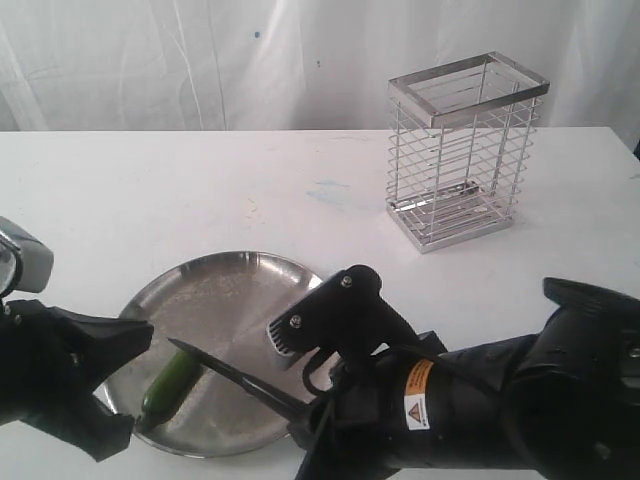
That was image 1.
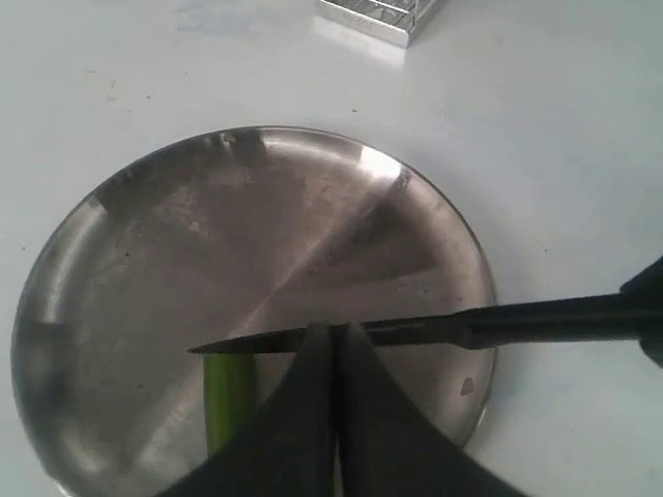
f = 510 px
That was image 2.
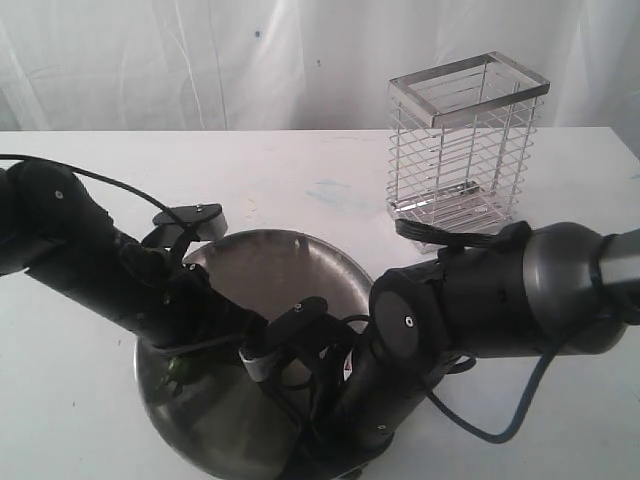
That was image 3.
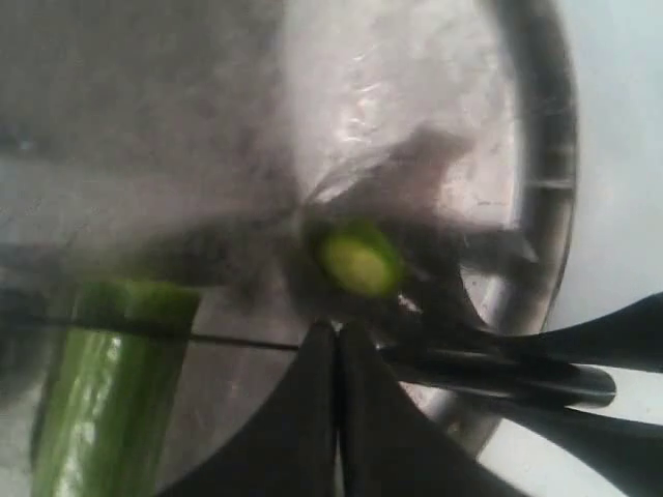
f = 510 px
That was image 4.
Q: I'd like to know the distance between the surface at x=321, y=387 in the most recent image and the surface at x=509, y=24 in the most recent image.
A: ~16.4 centimeters
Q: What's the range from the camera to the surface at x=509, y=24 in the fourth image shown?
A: ~19.4 centimeters
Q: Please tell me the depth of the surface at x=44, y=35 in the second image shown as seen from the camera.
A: ~46.7 centimeters
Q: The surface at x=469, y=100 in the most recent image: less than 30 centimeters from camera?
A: Yes
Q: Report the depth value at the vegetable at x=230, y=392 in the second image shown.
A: ~24.6 centimeters
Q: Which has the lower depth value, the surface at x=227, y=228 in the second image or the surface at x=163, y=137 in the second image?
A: The surface at x=227, y=228 in the second image
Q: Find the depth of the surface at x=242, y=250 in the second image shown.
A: ~31.8 centimeters
